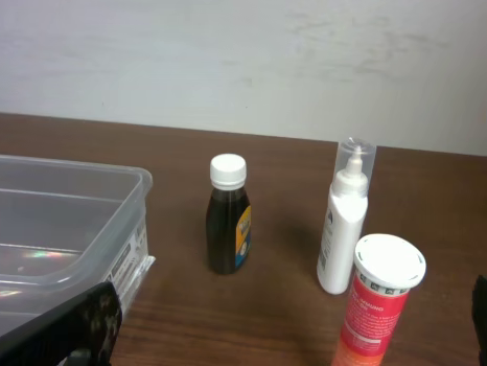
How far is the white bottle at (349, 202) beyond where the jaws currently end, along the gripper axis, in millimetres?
~166 mm.
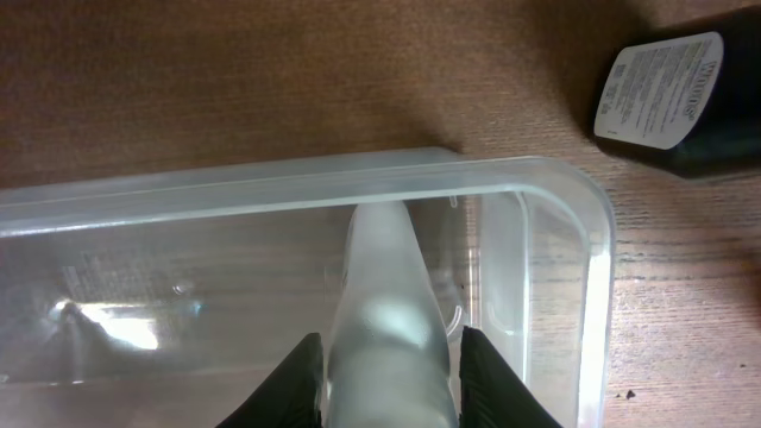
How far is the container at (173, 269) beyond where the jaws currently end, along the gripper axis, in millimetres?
~95 mm.
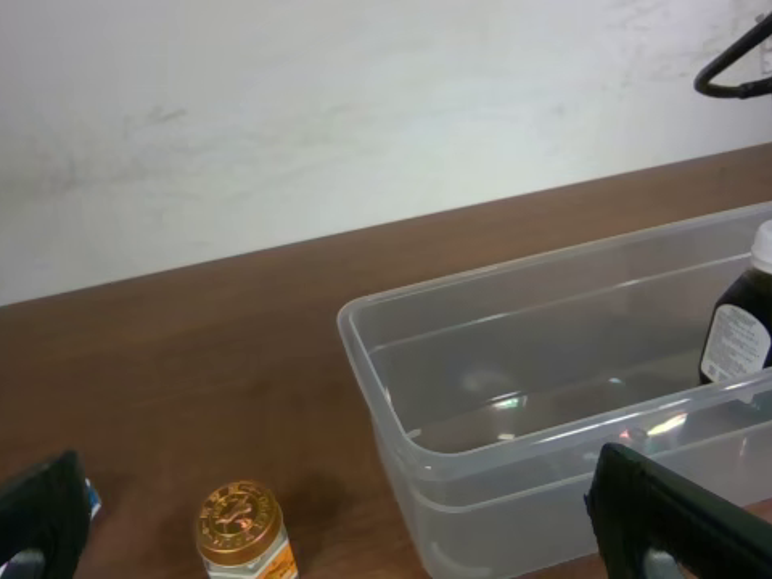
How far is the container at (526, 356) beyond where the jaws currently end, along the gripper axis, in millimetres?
~215 mm.
